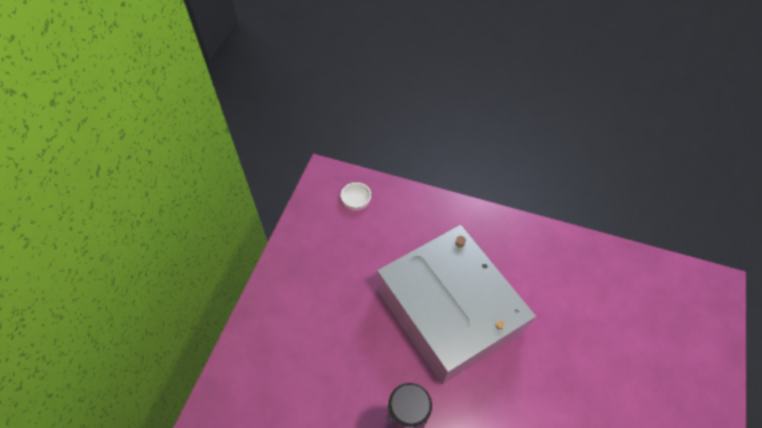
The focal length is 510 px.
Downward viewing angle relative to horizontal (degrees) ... 56
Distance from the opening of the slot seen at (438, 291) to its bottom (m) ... 0.004
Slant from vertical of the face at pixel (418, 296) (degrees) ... 90
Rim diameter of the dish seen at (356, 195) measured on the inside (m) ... 0.049
